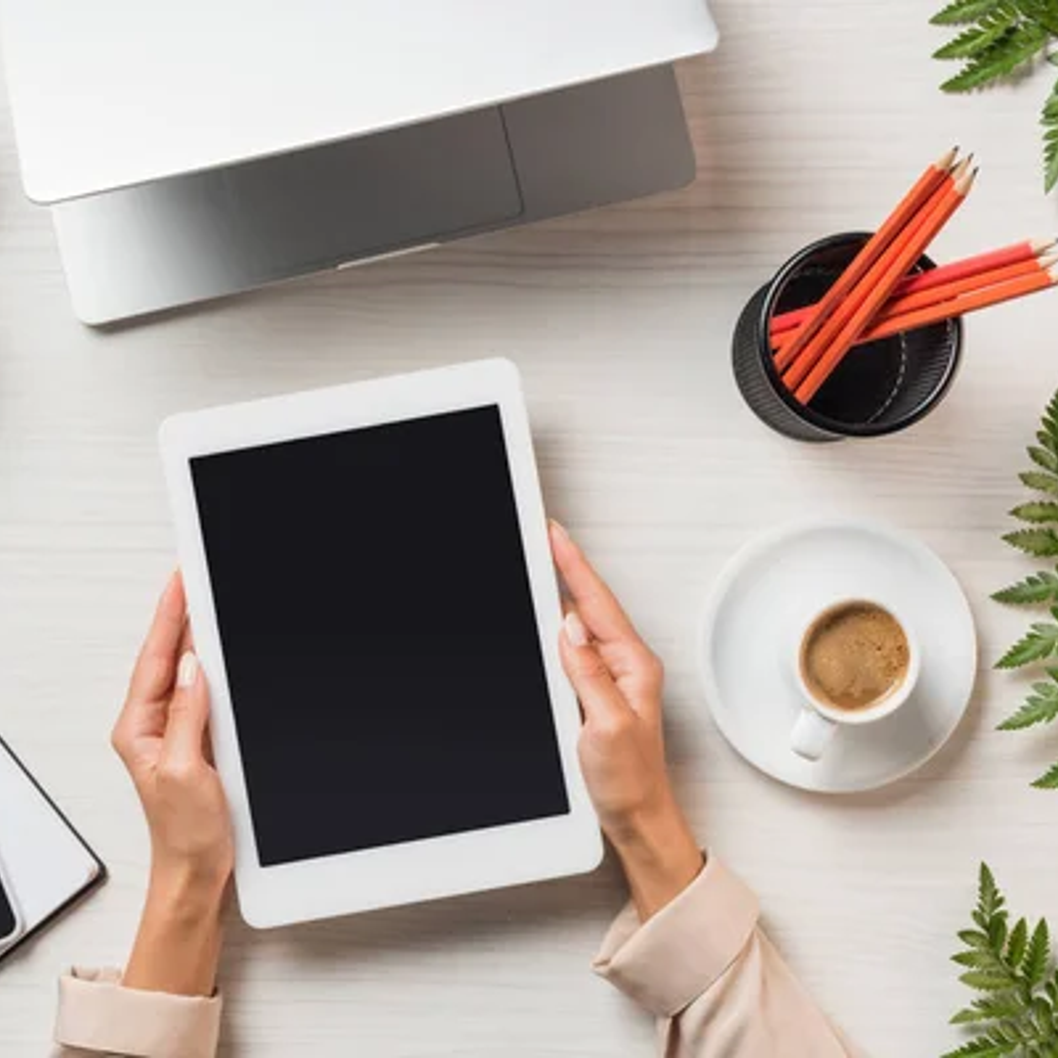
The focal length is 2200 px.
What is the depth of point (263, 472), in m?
0.996
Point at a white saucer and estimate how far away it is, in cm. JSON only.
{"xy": [778, 625], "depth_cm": 102.8}
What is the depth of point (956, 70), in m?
1.031
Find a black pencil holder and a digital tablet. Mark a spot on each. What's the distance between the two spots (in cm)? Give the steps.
Black pencil holder: at (866, 368), depth ≈ 99.6 cm
Digital tablet: at (379, 641), depth ≈ 100.7 cm
Offset across the image ≈ 25.2 cm
Depth offset = 100.7 − 99.6 = 1.1 cm
Straight-line distance = √(offset across the image² + depth offset²) = √(25.2² + 1.1²) = 25.2 cm
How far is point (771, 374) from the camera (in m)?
0.970
